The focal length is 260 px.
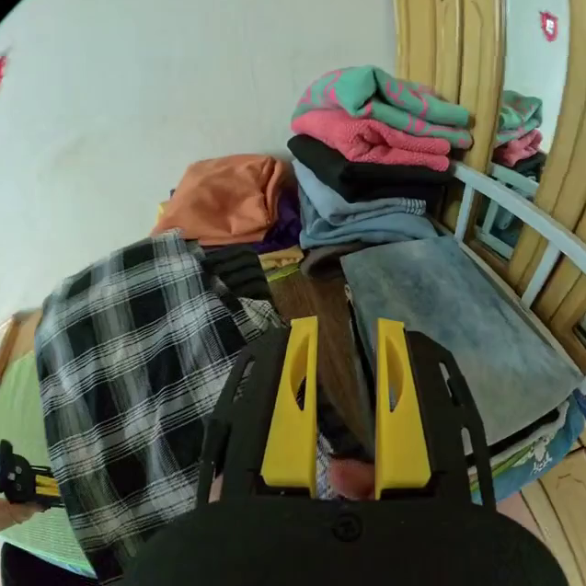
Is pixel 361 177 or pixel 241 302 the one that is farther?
pixel 361 177

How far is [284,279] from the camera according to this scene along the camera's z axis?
2.285 ft

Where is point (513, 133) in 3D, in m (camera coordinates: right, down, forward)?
(0.618, -0.518, 0.511)

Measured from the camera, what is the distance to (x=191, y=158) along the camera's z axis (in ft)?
2.83

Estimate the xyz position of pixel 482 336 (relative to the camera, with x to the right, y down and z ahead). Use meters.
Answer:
(0.329, 0.069, 0.366)

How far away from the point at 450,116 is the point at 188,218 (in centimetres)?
66.3

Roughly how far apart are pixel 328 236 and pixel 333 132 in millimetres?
245

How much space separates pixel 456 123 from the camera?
0.47 meters

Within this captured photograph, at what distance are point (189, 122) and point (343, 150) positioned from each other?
608 millimetres

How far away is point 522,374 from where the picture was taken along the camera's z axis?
30.9 cm

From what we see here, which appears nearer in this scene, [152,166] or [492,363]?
[492,363]

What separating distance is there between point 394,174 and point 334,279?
301 mm

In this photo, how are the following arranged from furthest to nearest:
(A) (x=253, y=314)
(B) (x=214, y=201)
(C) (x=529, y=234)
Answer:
(B) (x=214, y=201) > (C) (x=529, y=234) > (A) (x=253, y=314)

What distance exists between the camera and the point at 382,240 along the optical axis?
61.6 centimetres

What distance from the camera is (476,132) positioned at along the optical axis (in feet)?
1.59

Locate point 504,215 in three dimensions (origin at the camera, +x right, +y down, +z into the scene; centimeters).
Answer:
(64.4, -27.2, 61.9)

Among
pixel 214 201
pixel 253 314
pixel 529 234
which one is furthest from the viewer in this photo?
pixel 214 201

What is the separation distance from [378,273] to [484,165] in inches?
17.25

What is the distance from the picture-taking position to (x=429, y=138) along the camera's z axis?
19.15 inches

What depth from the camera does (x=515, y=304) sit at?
1.497 ft

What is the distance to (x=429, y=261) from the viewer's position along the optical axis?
0.49 meters

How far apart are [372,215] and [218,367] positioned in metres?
0.51

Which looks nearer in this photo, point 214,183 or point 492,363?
point 492,363
